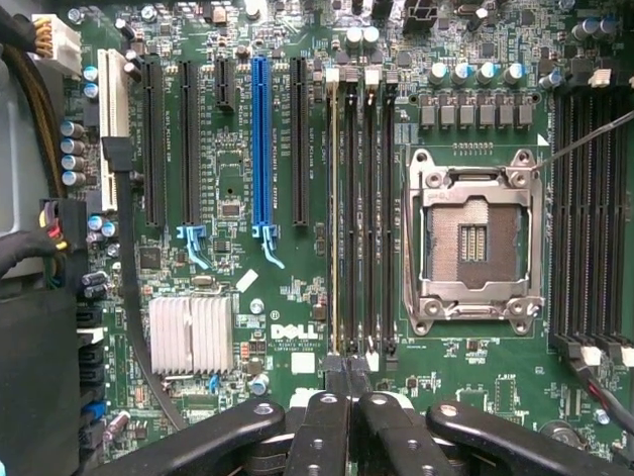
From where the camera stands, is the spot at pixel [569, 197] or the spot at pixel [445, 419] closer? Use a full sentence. The nearer to the camera, of the spot at pixel [569, 197] and the spot at pixel [445, 419], is the spot at pixel [445, 419].
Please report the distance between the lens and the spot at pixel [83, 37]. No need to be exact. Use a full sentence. In this image, the depth of the spot at pixel [83, 37] is roughly 226 millimetres.
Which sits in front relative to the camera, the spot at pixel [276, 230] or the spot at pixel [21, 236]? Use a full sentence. Between the spot at pixel [276, 230] and the spot at pixel [21, 236], the one that comes first in depth is the spot at pixel [21, 236].
